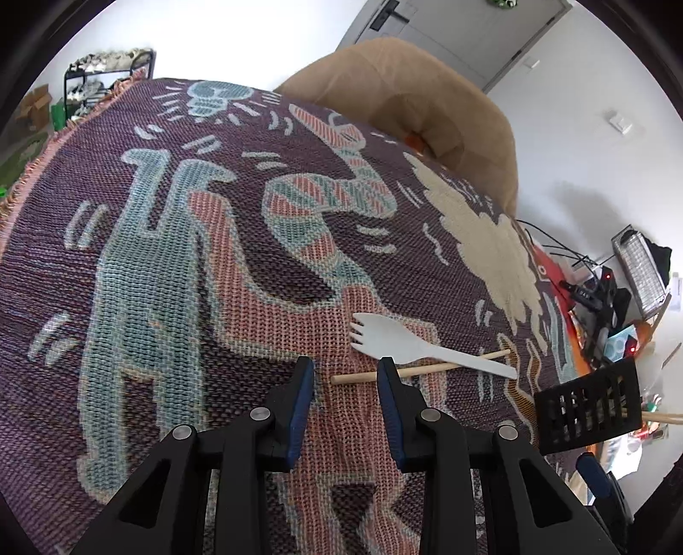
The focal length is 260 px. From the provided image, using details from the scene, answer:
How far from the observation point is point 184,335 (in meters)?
0.103

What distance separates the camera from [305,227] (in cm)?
16.4

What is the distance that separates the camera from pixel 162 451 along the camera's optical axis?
0.050m

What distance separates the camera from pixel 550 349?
0.272m

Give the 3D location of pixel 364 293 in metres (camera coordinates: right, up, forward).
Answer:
(0.013, 0.002, 0.160)

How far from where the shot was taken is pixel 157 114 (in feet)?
0.490

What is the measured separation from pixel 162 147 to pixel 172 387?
0.172 meters

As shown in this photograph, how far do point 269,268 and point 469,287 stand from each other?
0.592 feet

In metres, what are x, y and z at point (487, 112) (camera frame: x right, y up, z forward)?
(0.316, 0.405, 0.408)

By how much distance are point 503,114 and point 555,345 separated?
1.684 ft

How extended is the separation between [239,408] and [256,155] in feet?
0.588

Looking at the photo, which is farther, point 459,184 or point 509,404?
point 459,184

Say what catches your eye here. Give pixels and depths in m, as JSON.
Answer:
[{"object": "tan chair", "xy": [409, 98], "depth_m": 0.404}, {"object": "single chopstick", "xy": [427, 368], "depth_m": 0.154}, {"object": "white fork", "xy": [409, 346], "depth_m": 0.152}]

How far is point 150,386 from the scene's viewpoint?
86 millimetres

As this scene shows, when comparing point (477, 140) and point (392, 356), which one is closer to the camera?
point (392, 356)

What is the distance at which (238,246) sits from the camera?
137 millimetres

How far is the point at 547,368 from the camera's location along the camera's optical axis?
0.249 metres

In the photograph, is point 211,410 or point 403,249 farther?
point 403,249
